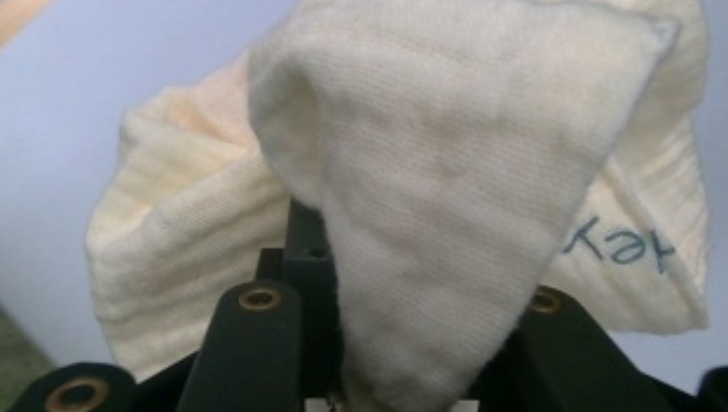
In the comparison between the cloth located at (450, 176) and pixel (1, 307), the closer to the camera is the cloth located at (450, 176).
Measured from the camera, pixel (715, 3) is 0.33 m away.
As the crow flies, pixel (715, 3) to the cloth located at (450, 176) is 0.36 m.
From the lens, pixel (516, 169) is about 0.07 m away.
